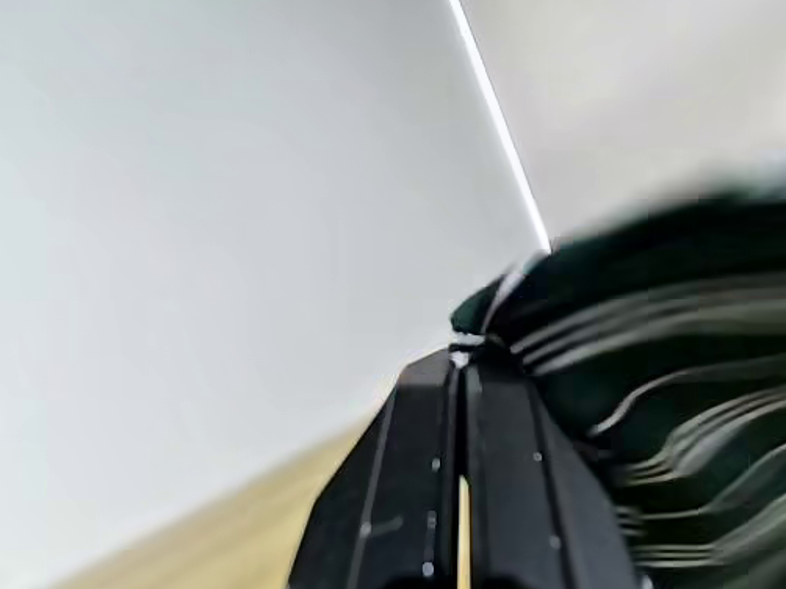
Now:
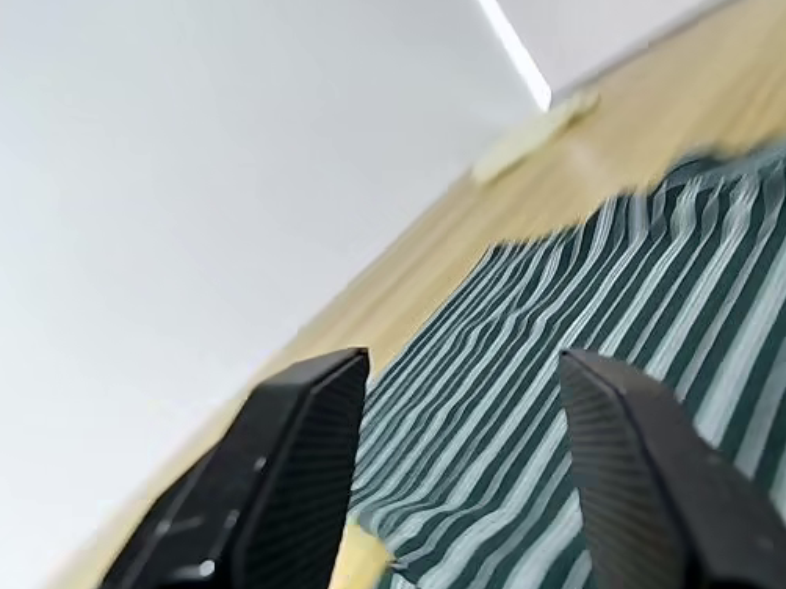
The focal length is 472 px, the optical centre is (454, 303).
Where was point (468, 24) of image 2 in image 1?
[516, 231]
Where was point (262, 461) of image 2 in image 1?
on the gripper
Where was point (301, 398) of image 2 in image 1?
on the gripper
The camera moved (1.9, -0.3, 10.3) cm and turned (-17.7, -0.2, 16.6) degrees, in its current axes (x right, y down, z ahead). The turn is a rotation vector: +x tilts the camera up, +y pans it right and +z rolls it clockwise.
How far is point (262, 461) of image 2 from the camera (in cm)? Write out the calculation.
Same point in image 1: it moves with the camera, so can't triangulate
Depth by eye ≈ 6.1 cm
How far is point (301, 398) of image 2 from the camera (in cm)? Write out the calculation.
Same point in image 1: it moves with the camera, so can't triangulate
Depth by eye ≈ 7.2 cm
